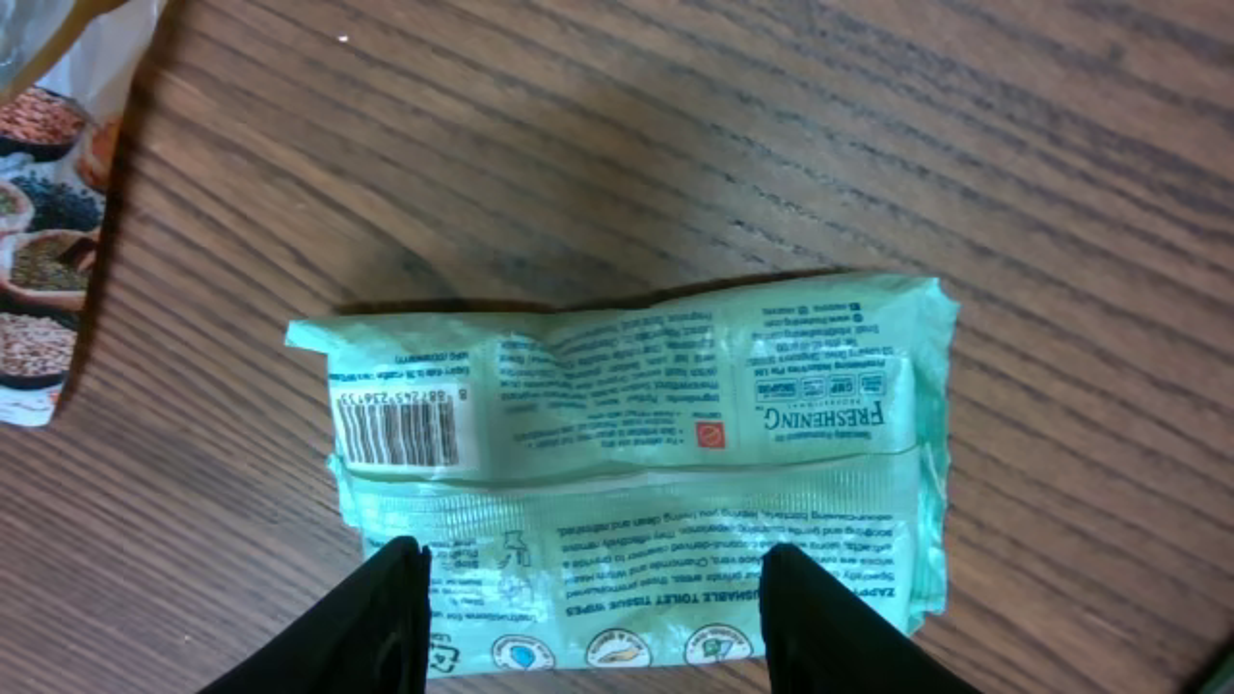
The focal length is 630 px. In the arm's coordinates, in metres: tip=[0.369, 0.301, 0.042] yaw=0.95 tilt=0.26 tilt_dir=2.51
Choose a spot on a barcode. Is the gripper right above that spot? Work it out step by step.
Barcode: pixel (396, 432)
Where the gripper would land: (610, 511)
Offset right in the picture ≈ -0.040 m
Offset up in the picture ≈ 0.015 m
Picture right, in the arm's axes = (cos(yaw), sin(yaw)) = (cos(0.95), sin(0.95)) = (0.582, 0.813)
Picture up, in the arm's axes = (-sin(yaw), cos(yaw)) = (-0.813, 0.582)
Move = offset right · picture right + offset up · picture up = -0.040 · (0.582, 0.813) + 0.015 · (-0.813, 0.582) = (-0.035, -0.024) m
Target = tip + move = (0.369, 0.301) + (-0.035, -0.024) = (0.334, 0.277) m
Length of the move = √((-0.035)² + (-0.024)²) = 0.042 m
Lined up (within 0.02 m)? 0.042 ≥ 0.02, so no
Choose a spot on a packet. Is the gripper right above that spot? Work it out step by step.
Packet: pixel (598, 450)
Where the gripper would land: (610, 511)
Offset right in the picture ≈ -0.002 m
Offset up in the picture ≈ 0.012 m
Picture right, in the arm's axes = (cos(yaw), sin(yaw)) = (cos(0.95), sin(0.95)) = (0.582, 0.813)
Picture up, in the arm's axes = (-sin(yaw), cos(yaw)) = (-0.813, 0.582)
Move = offset right · picture right + offset up · picture up = -0.002 · (0.582, 0.813) + 0.012 · (-0.813, 0.582) = (-0.011, 0.005) m
Target = tip + move = (0.369, 0.301) + (-0.011, 0.005) = (0.358, 0.306) m
Length of the move = √((-0.011)² + 0.005²) = 0.012 m
Lined up (within 0.02 m)? 0.012 < 0.02, so yes
